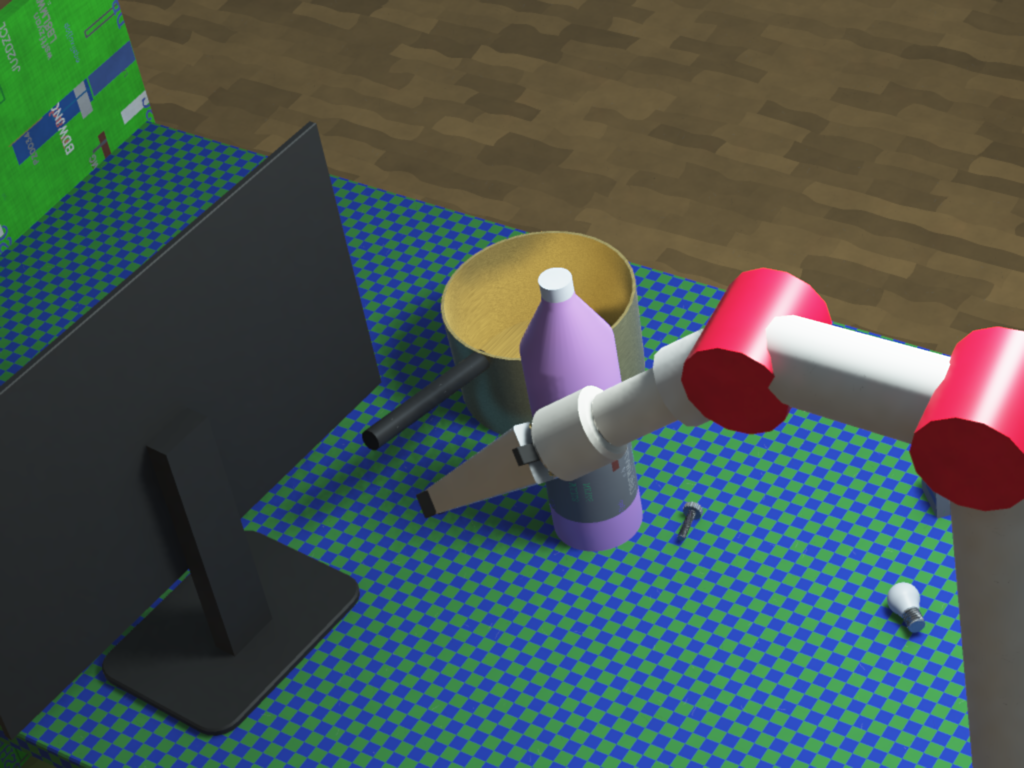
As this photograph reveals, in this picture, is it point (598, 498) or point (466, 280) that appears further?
point (466, 280)

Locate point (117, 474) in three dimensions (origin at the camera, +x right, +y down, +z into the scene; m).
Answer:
(-0.346, 0.079, 2.144)

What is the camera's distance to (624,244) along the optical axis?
12.352ft

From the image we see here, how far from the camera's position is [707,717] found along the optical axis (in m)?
2.201

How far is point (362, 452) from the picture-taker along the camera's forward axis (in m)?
2.524

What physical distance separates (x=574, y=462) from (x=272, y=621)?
61.7 centimetres

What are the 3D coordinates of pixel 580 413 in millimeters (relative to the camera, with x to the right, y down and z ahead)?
(51, 22, 1816)

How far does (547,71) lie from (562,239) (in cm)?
161.5

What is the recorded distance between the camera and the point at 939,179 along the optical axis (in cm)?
376.7

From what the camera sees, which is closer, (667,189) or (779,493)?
(779,493)

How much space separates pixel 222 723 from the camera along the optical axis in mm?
2268

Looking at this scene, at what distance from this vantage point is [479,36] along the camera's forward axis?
4238mm

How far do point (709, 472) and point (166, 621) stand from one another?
55.2cm

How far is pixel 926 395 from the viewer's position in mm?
1600

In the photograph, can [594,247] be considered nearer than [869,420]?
No

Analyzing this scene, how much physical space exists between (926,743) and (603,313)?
661mm

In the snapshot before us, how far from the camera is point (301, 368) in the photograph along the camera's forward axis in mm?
2308
